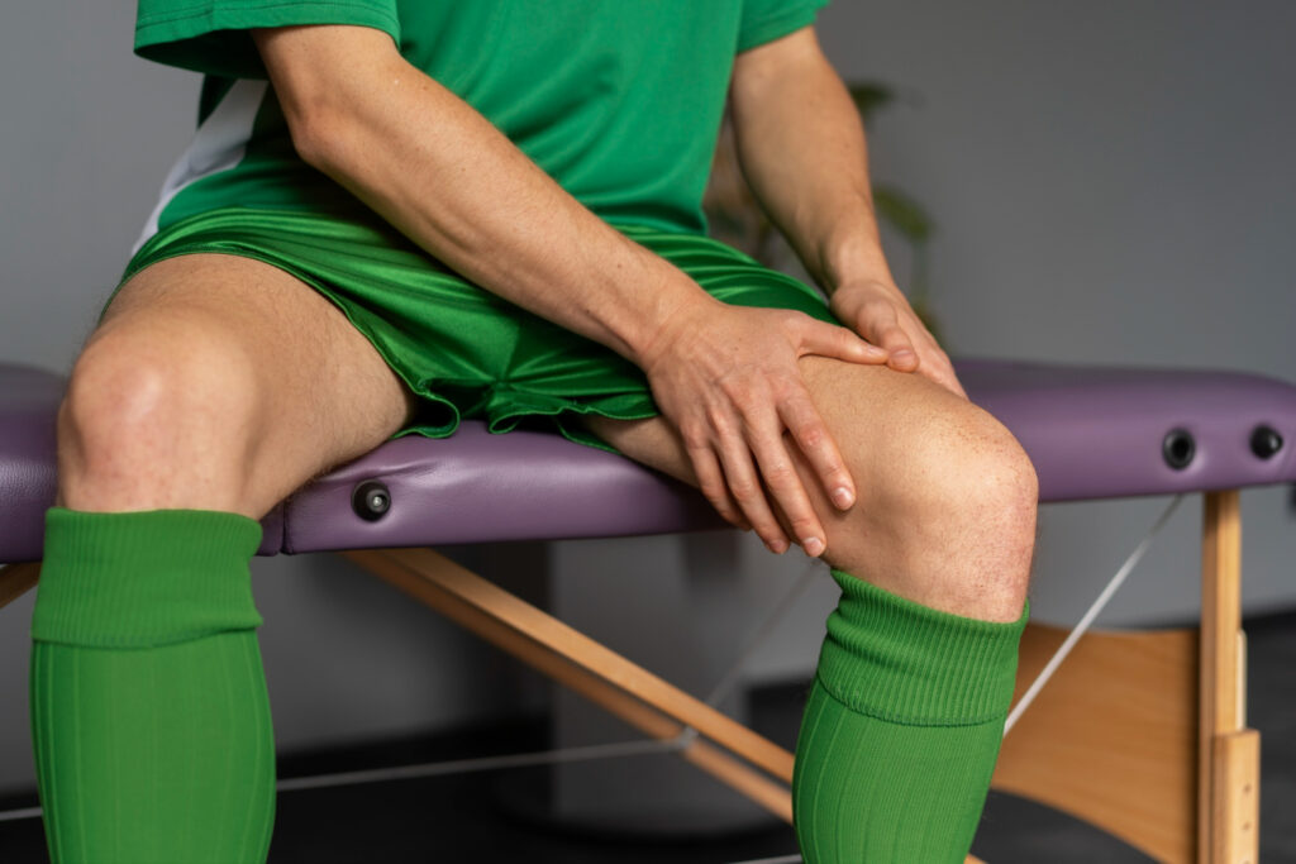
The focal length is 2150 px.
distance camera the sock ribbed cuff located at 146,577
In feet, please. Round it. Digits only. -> 4
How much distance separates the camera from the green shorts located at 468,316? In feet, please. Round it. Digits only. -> 5
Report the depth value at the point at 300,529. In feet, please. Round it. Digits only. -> 4
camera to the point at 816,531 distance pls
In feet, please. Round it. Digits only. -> 4
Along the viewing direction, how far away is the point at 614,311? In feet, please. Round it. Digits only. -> 4
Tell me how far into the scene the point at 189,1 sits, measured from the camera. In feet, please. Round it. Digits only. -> 4
